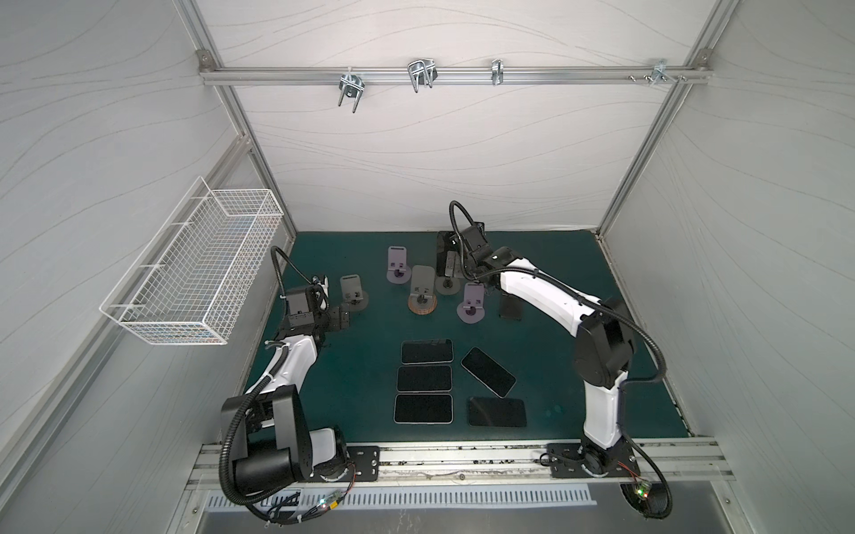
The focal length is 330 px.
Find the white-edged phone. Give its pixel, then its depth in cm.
(429, 409), 83.3 cm
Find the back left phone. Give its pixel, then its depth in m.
(444, 351), 0.919 m
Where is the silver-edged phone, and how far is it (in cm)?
(475, 362), 91.0 cm
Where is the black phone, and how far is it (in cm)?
(483, 412), 104.9 cm
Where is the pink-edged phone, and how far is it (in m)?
(438, 378), 0.891 m
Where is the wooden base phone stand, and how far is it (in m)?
(422, 300), 1.032 m
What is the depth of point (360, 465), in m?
0.75
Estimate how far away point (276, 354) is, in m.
0.56
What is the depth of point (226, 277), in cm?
60.7
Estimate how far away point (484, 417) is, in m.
1.08
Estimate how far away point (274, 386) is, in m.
0.47
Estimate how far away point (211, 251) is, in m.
0.75
